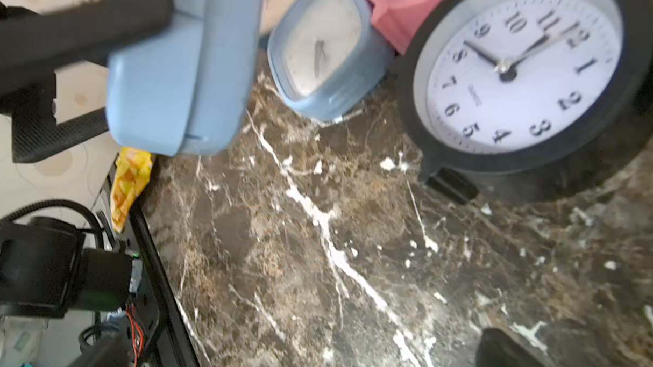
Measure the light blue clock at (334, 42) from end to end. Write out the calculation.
Physical size ≈ 8.9 cm
Edges: (286, 104), (367, 2)
Apparent size = √((367 − 286)² + (104 − 2)²) = 130 px
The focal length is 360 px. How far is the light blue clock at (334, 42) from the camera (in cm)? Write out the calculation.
Distance from the camera = focal length × physical size / apparent size = 360 × 8.9 / 130 = 24.6 cm
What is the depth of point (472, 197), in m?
0.191
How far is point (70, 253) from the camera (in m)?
0.380
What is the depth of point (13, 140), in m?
0.167
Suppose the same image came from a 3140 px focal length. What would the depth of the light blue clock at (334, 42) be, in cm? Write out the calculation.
Distance from the camera = focal length × physical size / apparent size = 3140 × 8.9 / 130 = 215.0 cm
